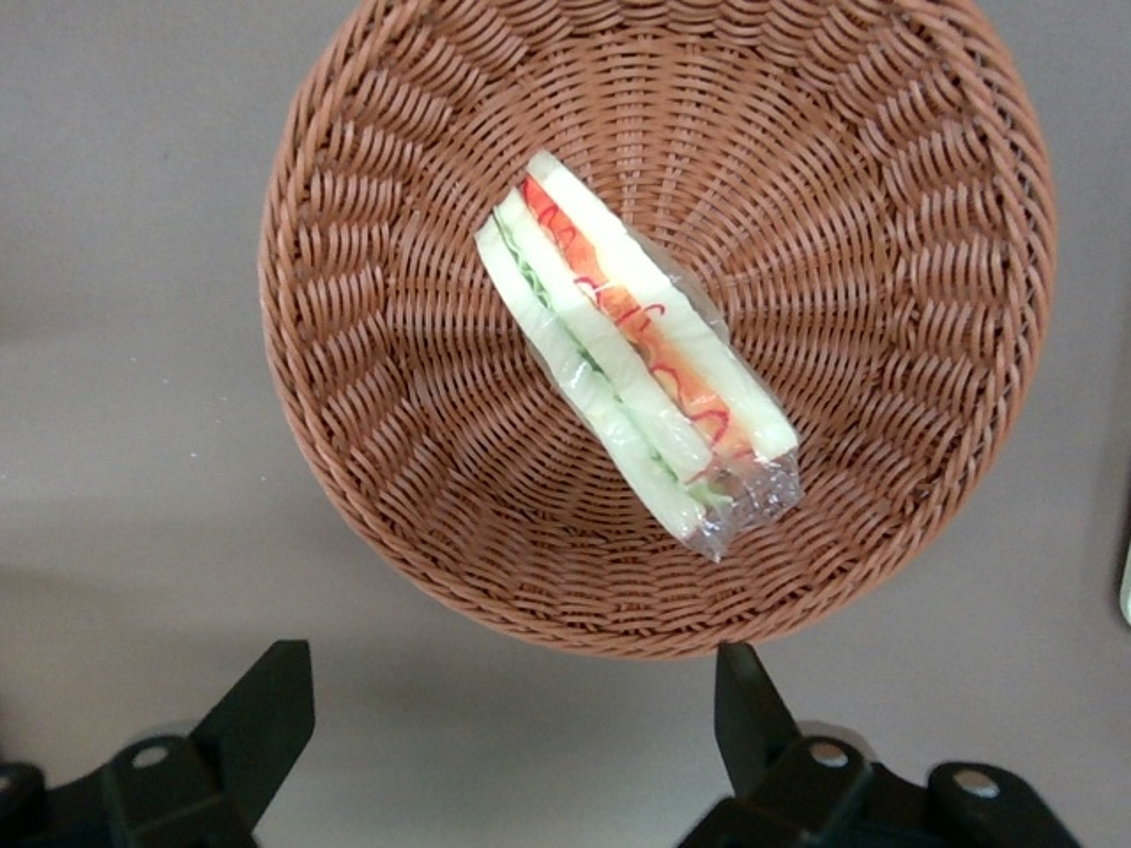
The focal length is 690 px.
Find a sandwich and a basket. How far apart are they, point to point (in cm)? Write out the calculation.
Sandwich: pixel (630, 380), depth ≈ 21.2 cm
Basket: pixel (380, 211), depth ≈ 28.2 cm
Difference across the image ≈ 12.2 cm
Depth difference = 28.2 - 21.2 = 7.0 cm
Total distance = √(difference across the image² + depth difference²) = √(12.2² + 7.0²) = 14.1 cm
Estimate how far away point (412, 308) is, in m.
0.300
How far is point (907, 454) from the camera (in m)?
0.285
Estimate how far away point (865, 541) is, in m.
0.289
